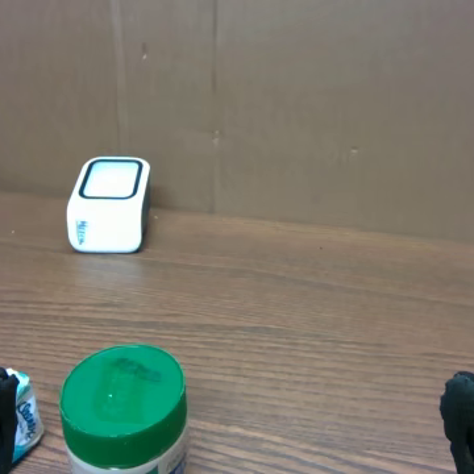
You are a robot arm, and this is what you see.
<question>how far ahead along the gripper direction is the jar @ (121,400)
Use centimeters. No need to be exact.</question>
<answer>Looks like 9 centimeters.</answer>
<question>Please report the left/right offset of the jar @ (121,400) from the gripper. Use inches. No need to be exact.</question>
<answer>2 inches to the left, roughly.</answer>
